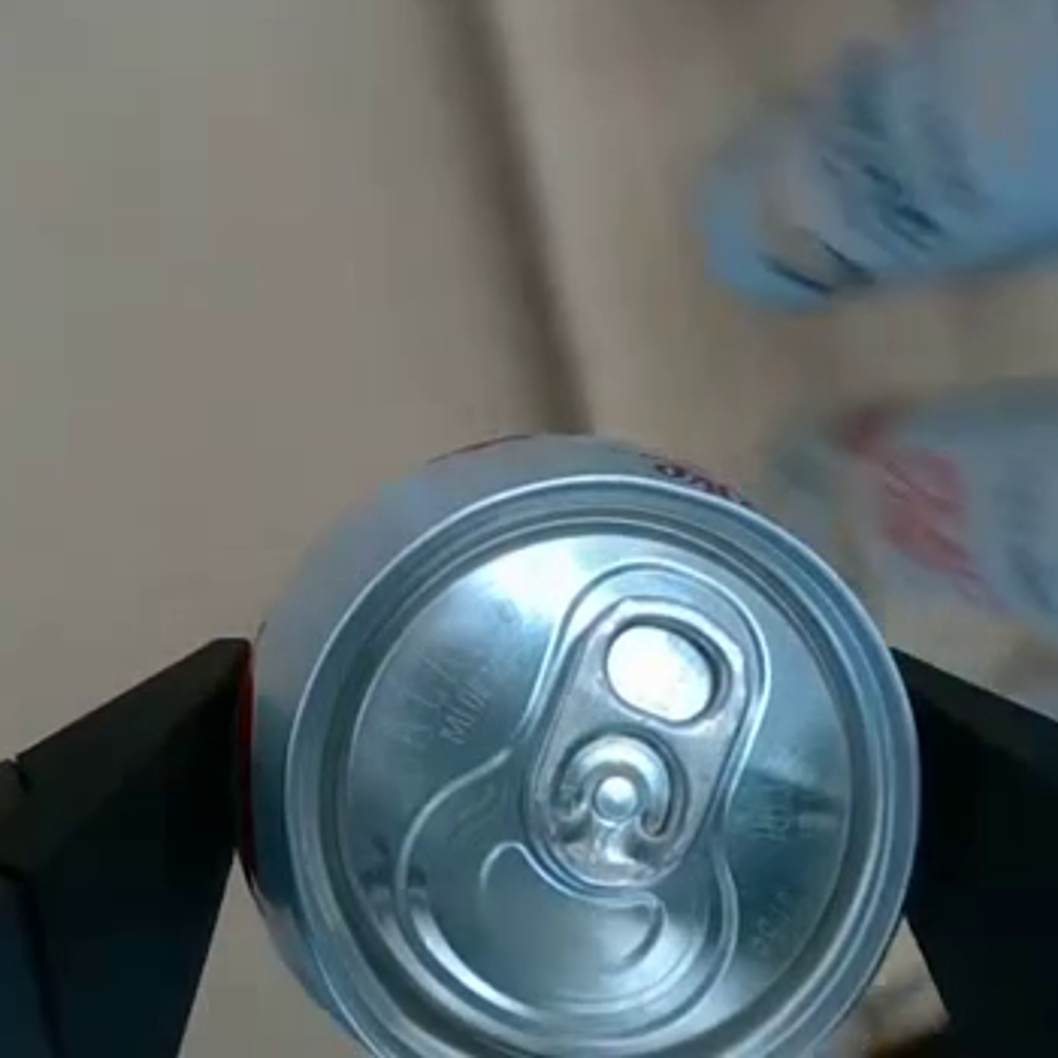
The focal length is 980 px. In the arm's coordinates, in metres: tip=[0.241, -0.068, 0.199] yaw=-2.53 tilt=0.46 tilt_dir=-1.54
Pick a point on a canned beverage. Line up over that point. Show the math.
Canned beverage: at (578, 763)
Going straight down, the gripper lands at: (558, 686)
Offset right in the image: about -0.007 m (as if seen from straight overhead; perspective puts the point's pixel right of the landing spot)
Offset up in the image: about -0.003 m
Image right, in the arm's axes = (cos(yaw), sin(yaw)) = (cos(-2.53), sin(-2.53)) = (-0.819, -0.574)
Image up, in the arm's axes = (-sin(yaw), cos(yaw)) = (0.574, -0.819)
Move = offset right * image right + offset up * image up = -0.007 * (-0.819, -0.574) + (-0.003) * (0.574, -0.819) = (0.004, 0.006) m
New position = tip + move = (0.241, -0.068) + (0.004, 0.006) = (0.245, -0.062) m
Length of the move = sqrt(0.004^2 + 0.006^2) = 0.007 m
Lined up before the move (within 0.02 m)? 0.007 < 0.02, so yes
